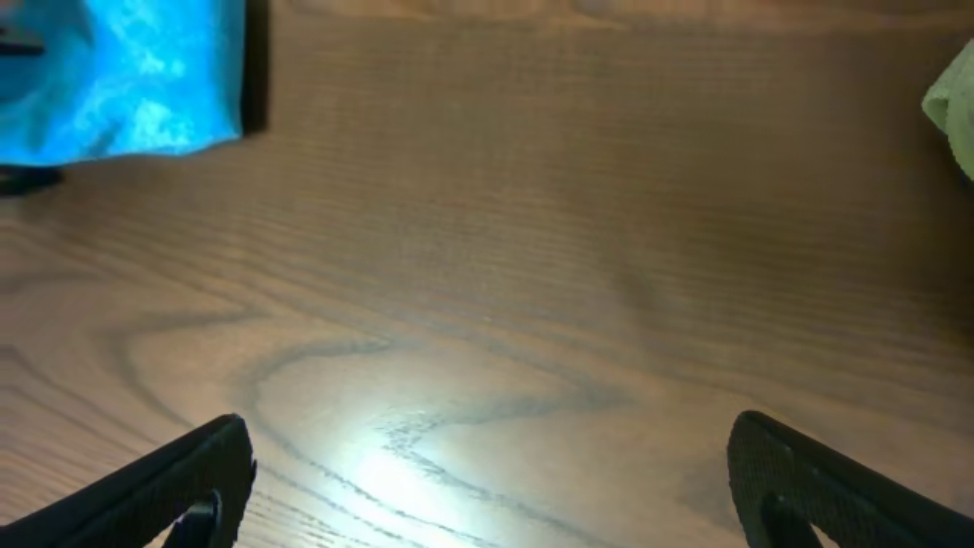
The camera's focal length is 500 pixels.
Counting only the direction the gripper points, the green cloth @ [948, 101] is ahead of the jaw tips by 14.4 centimetres.
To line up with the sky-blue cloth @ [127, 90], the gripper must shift left.
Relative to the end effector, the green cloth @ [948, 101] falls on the right.
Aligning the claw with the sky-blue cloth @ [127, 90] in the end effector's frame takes 20.0 centimetres to the left and 5.0 centimetres up.
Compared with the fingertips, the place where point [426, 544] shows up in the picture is lower.
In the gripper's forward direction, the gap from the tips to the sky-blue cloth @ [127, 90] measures 21.6 centimetres.
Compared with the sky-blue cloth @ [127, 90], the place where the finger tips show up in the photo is lower.
